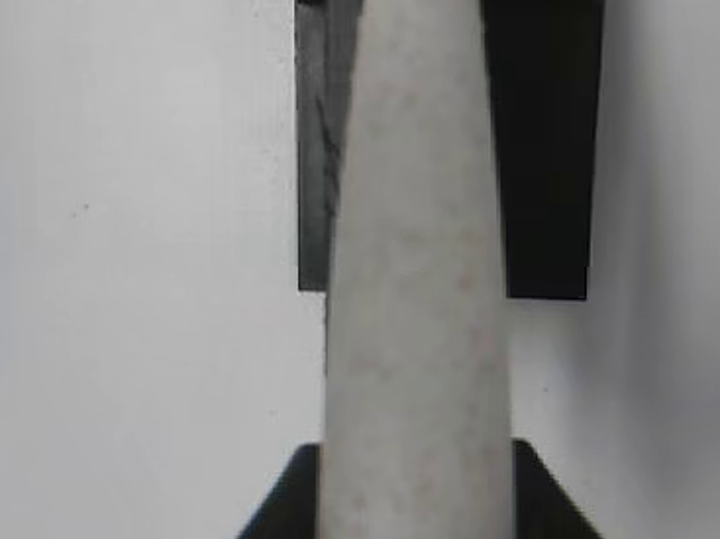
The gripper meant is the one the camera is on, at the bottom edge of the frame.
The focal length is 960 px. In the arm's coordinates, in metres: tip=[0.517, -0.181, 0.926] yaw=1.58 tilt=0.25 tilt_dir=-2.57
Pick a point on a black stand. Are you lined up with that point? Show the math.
Black stand: pixel (550, 87)
Spot straight below the gripper: (416, 526)
Gap right in the picture: about 0.018 m
Gap up in the picture: about 0.058 m
Picture right, in the arm's axes = (cos(yaw), sin(yaw)) = (cos(1.58), sin(1.58)) = (-0.009, 1.000)
Picture up, in the arm's axes = (-sin(yaw), cos(yaw)) = (-1.000, -0.009)
Move = gap right * picture right + gap up * picture up = 0.018 * (-0.009, 1.000) + 0.058 * (-1.000, -0.009) = (-0.058, 0.017) m
Target = tip + move = (0.517, -0.181) + (-0.058, 0.017) = (0.459, -0.164) m
Distance to move = sqrt((-0.058)^2 + 0.017^2) = 0.060 m
Lined up (within 0.02 m)? 0.060 >= 0.02, so no
